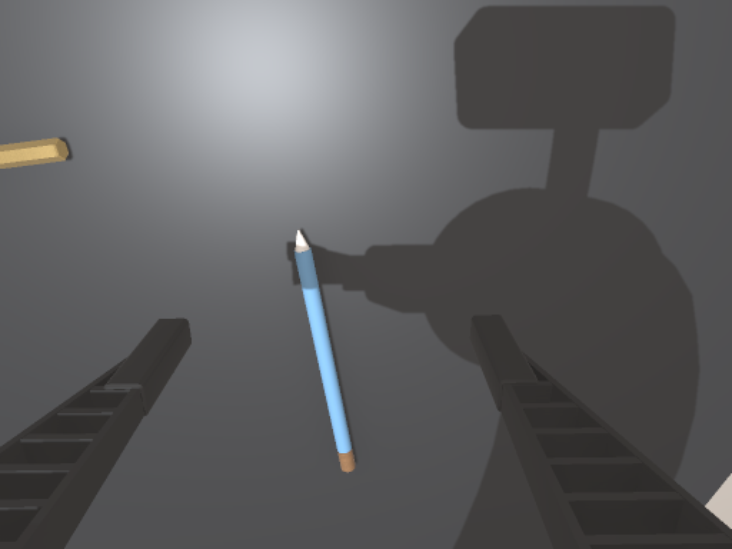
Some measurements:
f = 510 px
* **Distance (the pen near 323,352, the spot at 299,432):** 55 mm
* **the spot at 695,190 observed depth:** 216 mm
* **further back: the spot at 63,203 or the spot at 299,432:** the spot at 299,432
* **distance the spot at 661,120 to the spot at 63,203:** 255 mm
